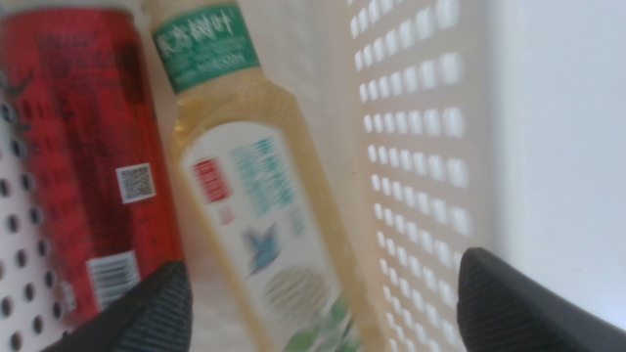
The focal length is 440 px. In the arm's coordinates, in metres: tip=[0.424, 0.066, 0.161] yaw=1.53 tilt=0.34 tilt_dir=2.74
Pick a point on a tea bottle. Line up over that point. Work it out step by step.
Tea bottle: pixel (253, 215)
Going straight down, the gripper lands at: (304, 244)
Offset right in the picture: about -0.020 m
Offset up in the picture: about 0.013 m
Picture right, in the arm's axes = (cos(yaw), sin(yaw)) = (cos(1.53), sin(1.53)) = (0.041, 0.999)
Picture up, in the arm's axes = (-sin(yaw), cos(yaw)) = (-0.999, 0.041)
Move = offset right * picture right + offset up * picture up = -0.020 * (0.041, 0.999) + 0.013 * (-0.999, 0.041) = (-0.014, -0.019) m
Goal = tip + move = (0.424, 0.066) + (-0.014, -0.019) = (0.410, 0.047) m
Distance to move = sqrt((-0.014)^2 + (-0.019)^2) = 0.024 m
Already lined up (within 0.02 m)? 0.024 >= 0.02, so no
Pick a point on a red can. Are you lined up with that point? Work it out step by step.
Red can: pixel (79, 167)
Going straight down, the gripper lands at: (304, 244)
Offset right in the picture: about -0.088 m
Offset up in the picture: about 0.034 m
Picture right, in the arm's axes = (cos(yaw), sin(yaw)) = (cos(1.53), sin(1.53)) = (0.041, 0.999)
Picture up, in the arm's axes = (-sin(yaw), cos(yaw)) = (-0.999, 0.041)
Move = offset right * picture right + offset up * picture up = -0.088 * (0.041, 0.999) + 0.034 * (-0.999, 0.041) = (-0.038, -0.087) m
Goal = tip + move = (0.424, 0.066) + (-0.038, -0.087) = (0.386, -0.021) m
Distance to move = sqrt((-0.038)^2 + (-0.087)^2) = 0.095 m
Lined up (within 0.02 m)? 0.095 >= 0.02, so no
